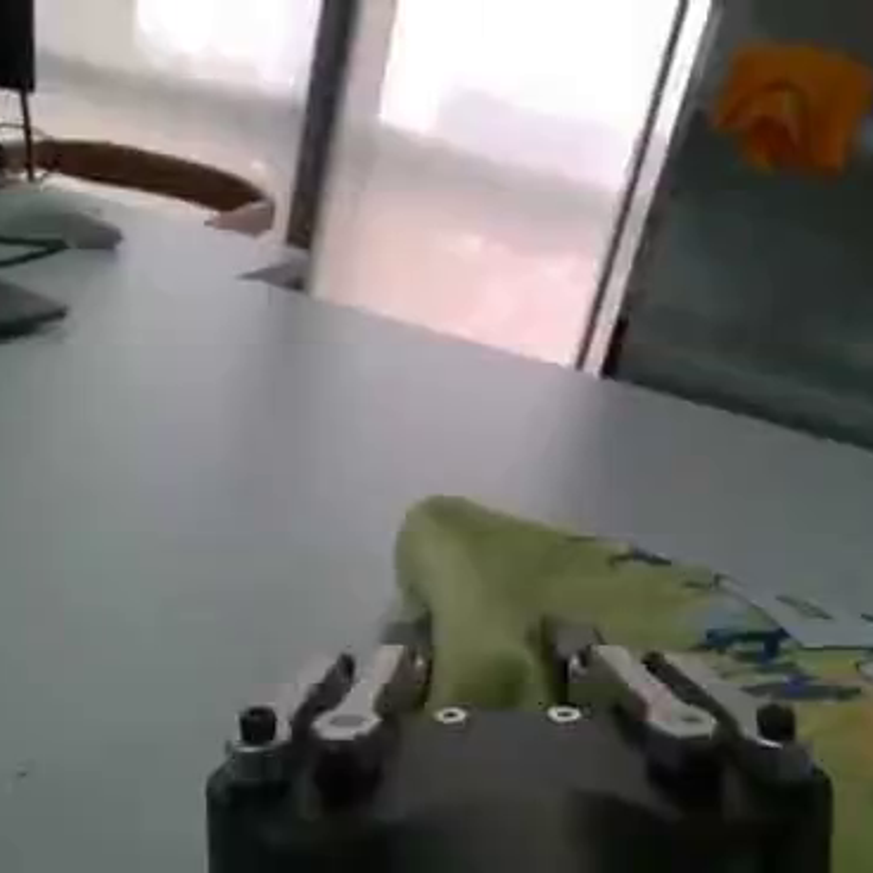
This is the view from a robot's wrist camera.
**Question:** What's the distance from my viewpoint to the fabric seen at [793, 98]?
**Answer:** Maybe 39.2 inches.

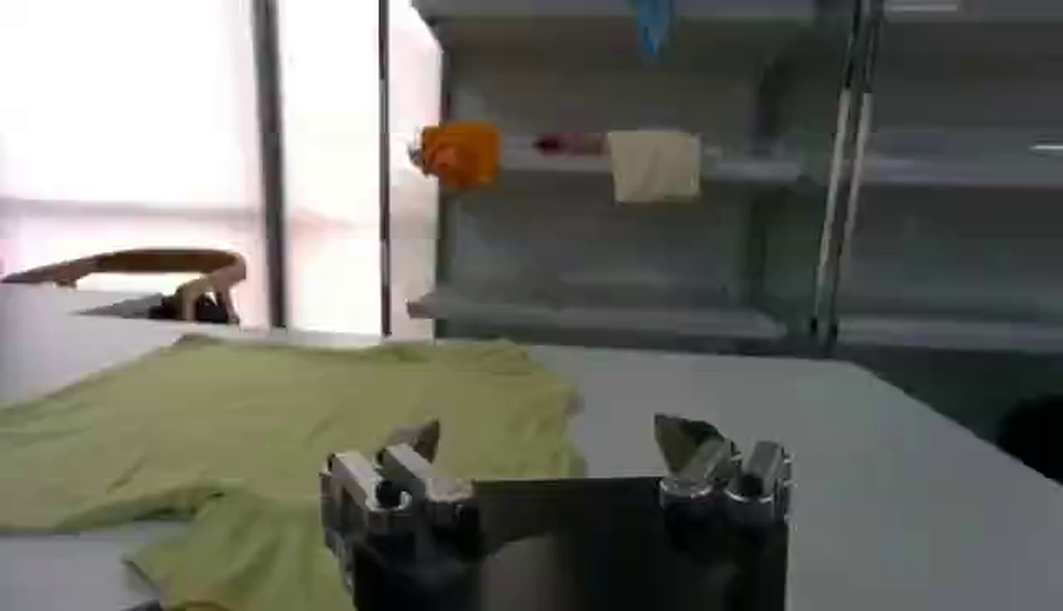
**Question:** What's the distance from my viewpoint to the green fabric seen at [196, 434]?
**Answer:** Maybe 18.0 inches.

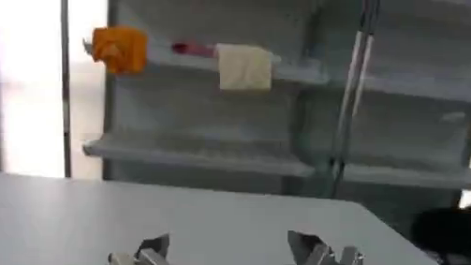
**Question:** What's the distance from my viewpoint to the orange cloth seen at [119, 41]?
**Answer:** Maybe 41.0 inches.

